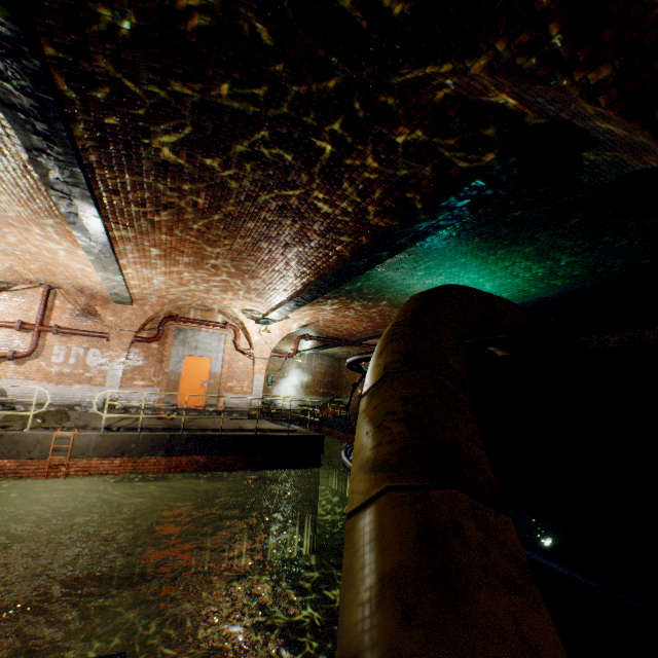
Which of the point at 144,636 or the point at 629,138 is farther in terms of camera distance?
the point at 144,636

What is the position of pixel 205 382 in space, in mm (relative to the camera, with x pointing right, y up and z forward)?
(-5095, -2220, 13531)

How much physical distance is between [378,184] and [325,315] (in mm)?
8894

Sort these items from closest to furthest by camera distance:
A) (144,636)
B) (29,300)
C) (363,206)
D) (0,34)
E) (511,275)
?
1. (0,34)
2. (363,206)
3. (511,275)
4. (144,636)
5. (29,300)

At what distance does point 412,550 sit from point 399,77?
3918 millimetres

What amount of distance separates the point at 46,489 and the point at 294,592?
319 inches

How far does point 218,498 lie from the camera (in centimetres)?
1119

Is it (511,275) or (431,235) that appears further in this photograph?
(511,275)

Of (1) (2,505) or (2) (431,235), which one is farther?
(1) (2,505)

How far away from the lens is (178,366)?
43.2 feet

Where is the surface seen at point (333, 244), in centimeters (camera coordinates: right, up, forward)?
(9, 169, 655)

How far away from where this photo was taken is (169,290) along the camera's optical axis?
11023 mm

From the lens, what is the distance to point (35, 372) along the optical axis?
11273mm

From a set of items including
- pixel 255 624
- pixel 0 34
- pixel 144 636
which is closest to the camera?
pixel 0 34

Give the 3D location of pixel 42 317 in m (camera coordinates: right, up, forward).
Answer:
(-9.97, 0.41, 11.46)

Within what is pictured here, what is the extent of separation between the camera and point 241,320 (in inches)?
536

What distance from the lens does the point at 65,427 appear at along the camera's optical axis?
33.7 feet

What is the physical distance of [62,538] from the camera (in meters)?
9.27

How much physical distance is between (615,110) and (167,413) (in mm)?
14184

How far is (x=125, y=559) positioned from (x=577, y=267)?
46.9 ft

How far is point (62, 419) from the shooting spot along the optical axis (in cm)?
980

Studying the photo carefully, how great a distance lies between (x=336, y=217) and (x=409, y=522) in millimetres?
5552

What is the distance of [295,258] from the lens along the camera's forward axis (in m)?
7.56
